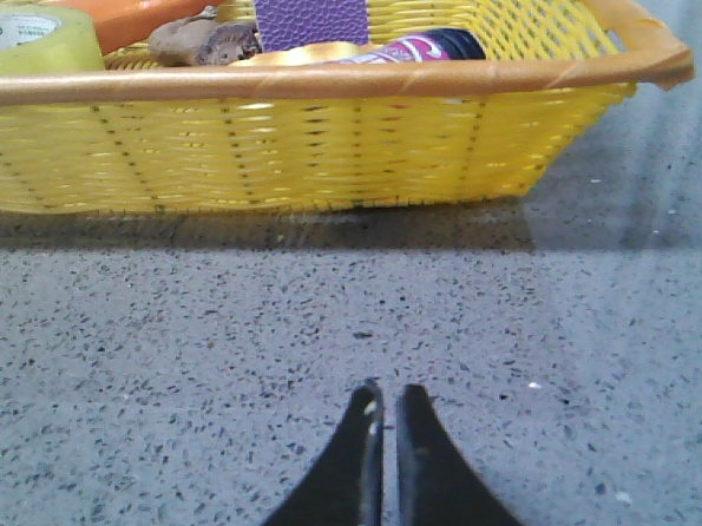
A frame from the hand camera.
How much do the fingers need to go left or right to get in line with the yellow basket @ (355, 140), in centimetres? -> left by 0.8 cm
What vertical jog, in the end effector's frame, puts the fingertips in line with the yellow basket @ (355, 140), in centimetres? -> up by 4.4 cm
Please estimate how far the yellow basket @ (355, 140) lies ahead of the gripper tips along its pointing axis. Answer in centimetres. -> 9.9 cm
